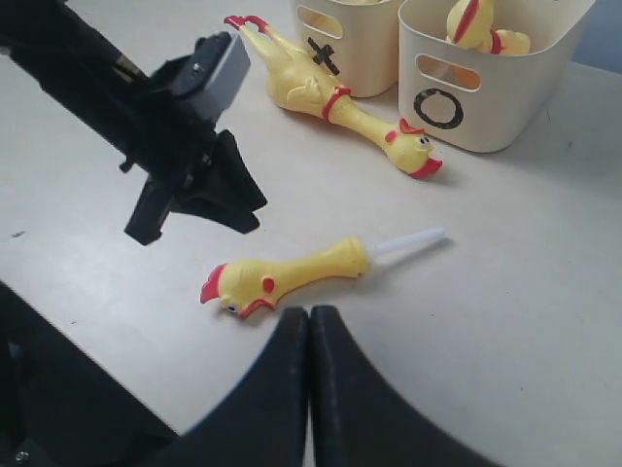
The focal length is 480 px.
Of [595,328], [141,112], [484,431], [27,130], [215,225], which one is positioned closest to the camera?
[141,112]

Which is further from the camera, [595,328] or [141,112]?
[595,328]

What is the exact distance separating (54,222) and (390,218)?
399 mm

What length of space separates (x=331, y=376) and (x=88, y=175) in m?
0.622

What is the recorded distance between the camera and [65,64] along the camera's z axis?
10.66 inches

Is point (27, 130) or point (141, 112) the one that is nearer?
point (141, 112)

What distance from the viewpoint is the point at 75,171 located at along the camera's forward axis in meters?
0.636

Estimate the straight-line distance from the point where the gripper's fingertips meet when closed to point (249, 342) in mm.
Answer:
356

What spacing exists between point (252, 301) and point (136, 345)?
0.396ft

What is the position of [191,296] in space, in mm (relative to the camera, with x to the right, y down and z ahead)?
(-122, 86, 498)

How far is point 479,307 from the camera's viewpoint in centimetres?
46.4

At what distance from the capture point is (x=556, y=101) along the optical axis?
65.1 cm

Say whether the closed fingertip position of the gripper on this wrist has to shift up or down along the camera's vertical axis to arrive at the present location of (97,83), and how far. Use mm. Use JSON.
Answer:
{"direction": "up", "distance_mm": 108}

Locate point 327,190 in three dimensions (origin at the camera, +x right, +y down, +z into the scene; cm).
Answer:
(2.1, -2.8, 57.7)

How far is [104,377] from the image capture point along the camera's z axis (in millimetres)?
470

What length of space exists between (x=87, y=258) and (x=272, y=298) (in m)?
0.227

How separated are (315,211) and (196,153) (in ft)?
0.833

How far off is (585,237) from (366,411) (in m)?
0.516

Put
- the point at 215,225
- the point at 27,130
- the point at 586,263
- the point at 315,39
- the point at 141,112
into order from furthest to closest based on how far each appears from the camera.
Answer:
the point at 27,130 → the point at 315,39 → the point at 215,225 → the point at 586,263 → the point at 141,112

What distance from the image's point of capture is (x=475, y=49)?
0.486 m

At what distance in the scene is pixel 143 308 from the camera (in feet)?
1.619

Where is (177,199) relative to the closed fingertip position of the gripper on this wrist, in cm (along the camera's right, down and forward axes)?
(-9.0, -4.1, 20.9)

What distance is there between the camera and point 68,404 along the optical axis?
1.093m

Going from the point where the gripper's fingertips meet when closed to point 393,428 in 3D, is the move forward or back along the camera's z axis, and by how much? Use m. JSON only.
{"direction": "back", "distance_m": 0.053}

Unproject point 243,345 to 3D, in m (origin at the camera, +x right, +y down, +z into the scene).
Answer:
(-0.063, 0.127, 0.458)

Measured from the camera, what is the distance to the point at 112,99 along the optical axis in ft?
0.957

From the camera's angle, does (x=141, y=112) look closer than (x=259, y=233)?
Yes
